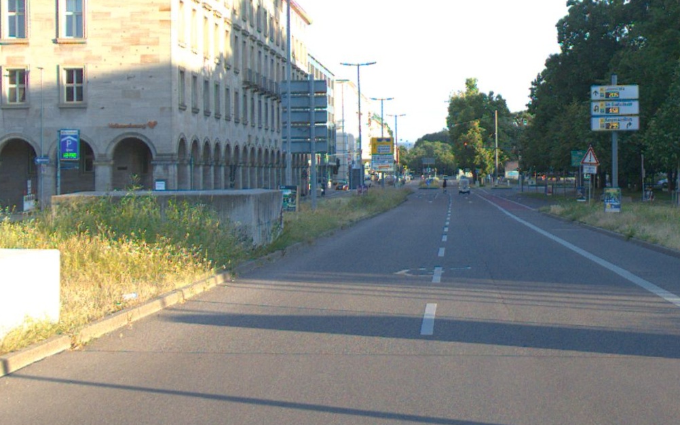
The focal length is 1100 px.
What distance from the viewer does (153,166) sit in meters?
69.2

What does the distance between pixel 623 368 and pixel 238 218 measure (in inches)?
476

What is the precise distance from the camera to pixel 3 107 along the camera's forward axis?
230 feet

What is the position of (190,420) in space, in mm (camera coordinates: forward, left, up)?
(7201, 949, -1265)

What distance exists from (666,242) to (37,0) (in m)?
53.1

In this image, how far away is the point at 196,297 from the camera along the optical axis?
46.5ft

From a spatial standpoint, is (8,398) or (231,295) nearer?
(8,398)

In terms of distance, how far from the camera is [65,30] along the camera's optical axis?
6981 centimetres

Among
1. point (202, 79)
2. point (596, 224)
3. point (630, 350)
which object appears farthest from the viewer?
point (202, 79)

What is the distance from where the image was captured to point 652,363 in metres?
9.38

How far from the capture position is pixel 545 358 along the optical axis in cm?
958

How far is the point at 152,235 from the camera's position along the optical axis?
1863 centimetres

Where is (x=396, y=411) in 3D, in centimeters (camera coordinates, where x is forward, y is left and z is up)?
(740, -38, -127)

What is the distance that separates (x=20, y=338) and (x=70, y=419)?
6.91 feet

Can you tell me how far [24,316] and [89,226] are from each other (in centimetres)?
1000

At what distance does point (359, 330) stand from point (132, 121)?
59.5m

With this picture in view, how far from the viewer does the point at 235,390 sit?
8.30 m

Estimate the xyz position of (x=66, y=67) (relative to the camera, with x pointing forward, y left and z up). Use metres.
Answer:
(69.60, 16.93, 8.61)

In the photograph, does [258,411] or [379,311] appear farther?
[379,311]

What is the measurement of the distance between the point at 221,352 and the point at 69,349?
1.35 m

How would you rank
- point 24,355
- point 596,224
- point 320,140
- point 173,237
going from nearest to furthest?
point 24,355
point 173,237
point 596,224
point 320,140

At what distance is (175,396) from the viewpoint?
8005 millimetres

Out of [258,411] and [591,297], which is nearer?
[258,411]
